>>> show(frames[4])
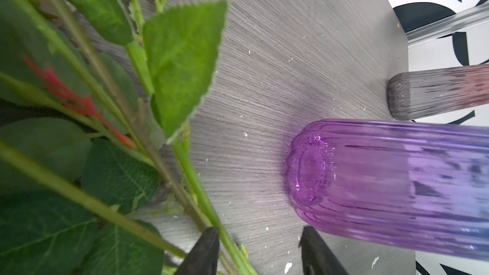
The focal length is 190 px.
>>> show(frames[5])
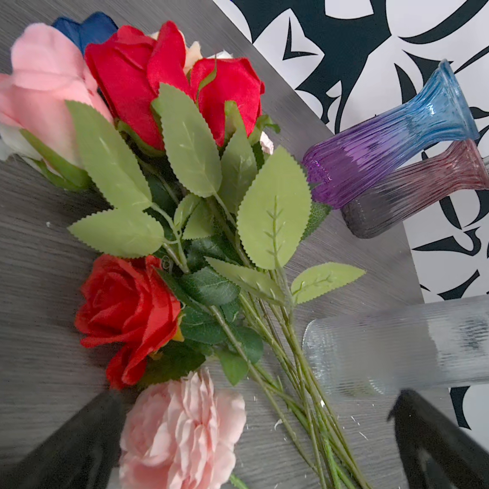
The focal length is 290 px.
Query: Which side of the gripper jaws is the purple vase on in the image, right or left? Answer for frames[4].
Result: right
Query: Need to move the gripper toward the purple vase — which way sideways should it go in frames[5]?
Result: right
